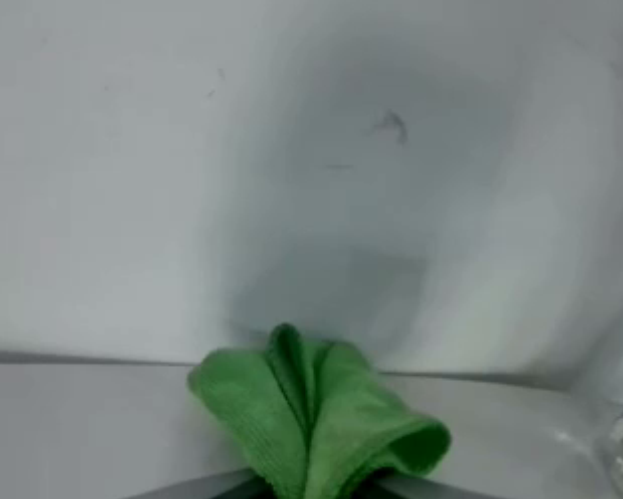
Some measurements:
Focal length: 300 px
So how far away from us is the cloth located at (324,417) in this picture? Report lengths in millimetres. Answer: 90 mm
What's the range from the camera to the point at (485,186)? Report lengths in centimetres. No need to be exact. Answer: 12 cm
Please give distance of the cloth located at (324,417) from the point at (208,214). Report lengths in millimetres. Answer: 84 mm
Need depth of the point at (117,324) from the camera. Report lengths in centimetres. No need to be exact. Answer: 12 cm
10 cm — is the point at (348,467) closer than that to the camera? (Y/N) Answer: Y
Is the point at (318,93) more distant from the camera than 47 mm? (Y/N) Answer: Y
